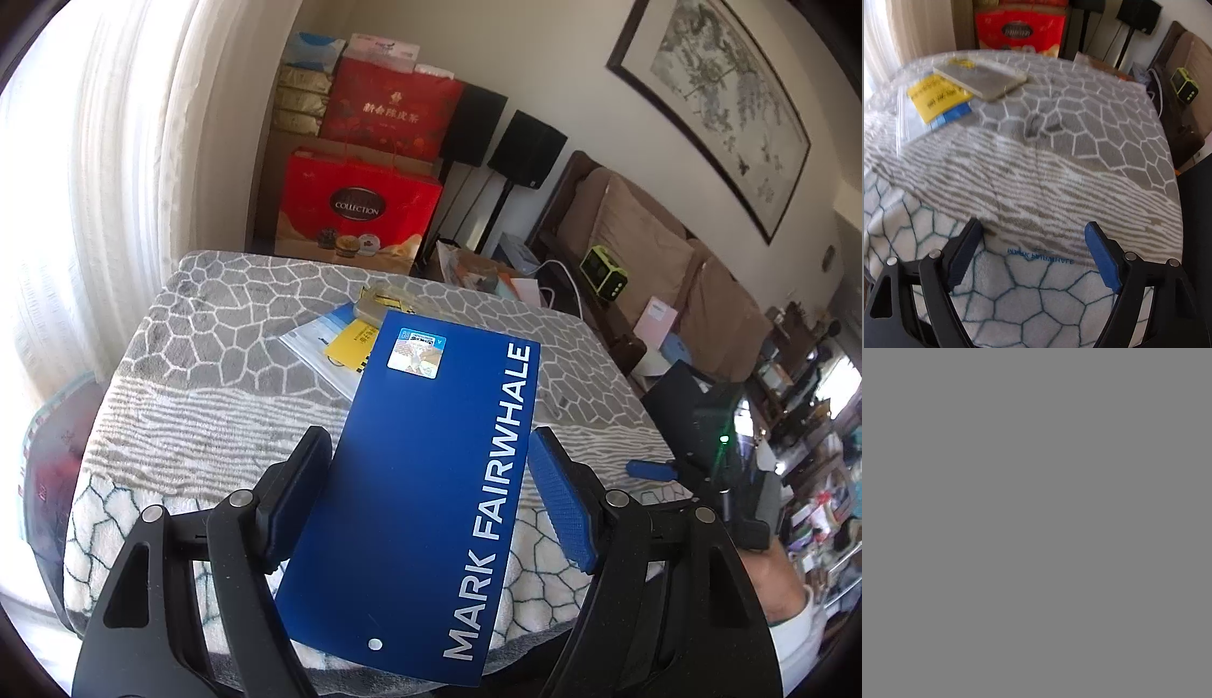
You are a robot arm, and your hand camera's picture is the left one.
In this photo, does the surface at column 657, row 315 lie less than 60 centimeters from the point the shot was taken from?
no
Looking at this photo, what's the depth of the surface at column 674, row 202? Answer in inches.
44.3 inches
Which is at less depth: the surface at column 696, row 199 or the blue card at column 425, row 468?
the blue card at column 425, row 468
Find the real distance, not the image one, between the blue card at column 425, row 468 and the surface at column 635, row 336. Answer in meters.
0.721 meters
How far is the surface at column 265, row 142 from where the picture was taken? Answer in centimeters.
53.8 centimeters
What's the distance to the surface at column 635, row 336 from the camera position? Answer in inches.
25.7 inches
